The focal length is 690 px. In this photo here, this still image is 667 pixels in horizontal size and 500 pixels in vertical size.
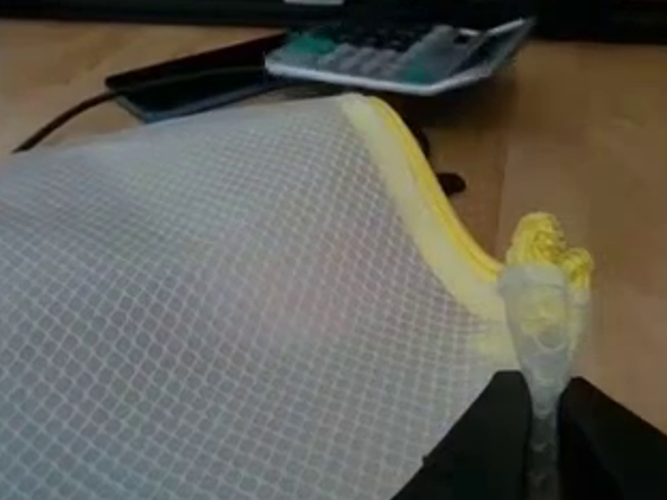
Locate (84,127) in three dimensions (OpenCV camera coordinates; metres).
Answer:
(-0.148, -0.074, 0.458)

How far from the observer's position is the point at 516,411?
0.083 m

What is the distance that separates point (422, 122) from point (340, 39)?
0.261 ft

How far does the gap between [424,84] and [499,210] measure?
88 millimetres

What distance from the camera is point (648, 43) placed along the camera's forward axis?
522mm

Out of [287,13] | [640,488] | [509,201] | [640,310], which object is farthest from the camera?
[287,13]

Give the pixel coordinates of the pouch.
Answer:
(112, 336)

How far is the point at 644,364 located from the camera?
0.245 meters

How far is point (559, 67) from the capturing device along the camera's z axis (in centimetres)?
49.4

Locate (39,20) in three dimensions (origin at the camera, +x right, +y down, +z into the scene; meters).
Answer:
(-0.247, -0.196, 0.654)

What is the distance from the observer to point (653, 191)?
34.3 centimetres

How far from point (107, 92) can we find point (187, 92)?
5.3cm

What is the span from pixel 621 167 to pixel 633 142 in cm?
3.4

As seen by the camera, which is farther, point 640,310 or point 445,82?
point 445,82

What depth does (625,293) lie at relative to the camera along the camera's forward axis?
279 mm

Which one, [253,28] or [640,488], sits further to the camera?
[253,28]

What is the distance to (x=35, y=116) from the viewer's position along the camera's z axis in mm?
478

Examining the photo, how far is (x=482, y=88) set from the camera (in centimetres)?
47.4
